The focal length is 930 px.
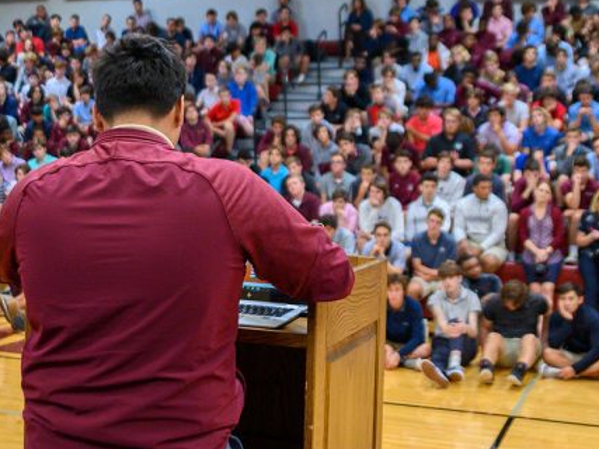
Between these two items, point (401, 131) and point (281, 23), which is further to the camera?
point (281, 23)

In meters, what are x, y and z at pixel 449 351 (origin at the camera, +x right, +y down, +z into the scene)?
(1.16, 0.98, 7.13)

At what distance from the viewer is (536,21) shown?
45.0 feet

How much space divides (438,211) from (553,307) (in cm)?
141

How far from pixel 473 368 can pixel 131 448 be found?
233 inches

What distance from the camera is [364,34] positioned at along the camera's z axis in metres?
14.6

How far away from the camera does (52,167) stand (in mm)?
1869

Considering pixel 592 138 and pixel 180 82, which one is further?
pixel 592 138

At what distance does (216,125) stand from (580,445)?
27.3 ft

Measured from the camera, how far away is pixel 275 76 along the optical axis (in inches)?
581

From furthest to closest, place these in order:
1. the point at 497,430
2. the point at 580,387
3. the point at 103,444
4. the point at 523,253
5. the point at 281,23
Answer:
the point at 281,23, the point at 523,253, the point at 580,387, the point at 497,430, the point at 103,444

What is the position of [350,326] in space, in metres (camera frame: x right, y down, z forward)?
(0.13, 0.27, 2.44)

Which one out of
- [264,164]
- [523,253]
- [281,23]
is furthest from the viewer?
[281,23]

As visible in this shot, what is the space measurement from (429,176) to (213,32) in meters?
7.54

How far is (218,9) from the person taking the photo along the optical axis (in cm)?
1696

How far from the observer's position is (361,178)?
32.2 ft

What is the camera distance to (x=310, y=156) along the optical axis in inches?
440

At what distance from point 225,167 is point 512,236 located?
7549mm

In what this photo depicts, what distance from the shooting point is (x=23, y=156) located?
12921 millimetres

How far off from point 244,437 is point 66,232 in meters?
1.39

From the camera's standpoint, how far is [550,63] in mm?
12541

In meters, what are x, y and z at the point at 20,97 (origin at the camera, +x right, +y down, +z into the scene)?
(-4.46, -2.04, 15.17)

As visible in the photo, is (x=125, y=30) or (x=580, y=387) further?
(x=125, y=30)
